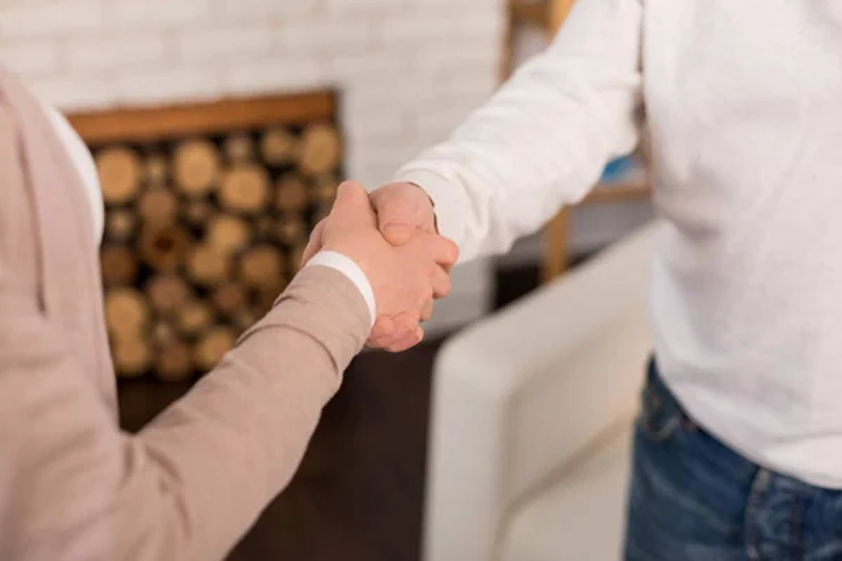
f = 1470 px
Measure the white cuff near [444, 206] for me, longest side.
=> ~0.10 meters
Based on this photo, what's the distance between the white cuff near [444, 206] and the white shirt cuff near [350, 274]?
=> ~0.14 meters
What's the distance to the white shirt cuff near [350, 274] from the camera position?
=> ~1.23 meters
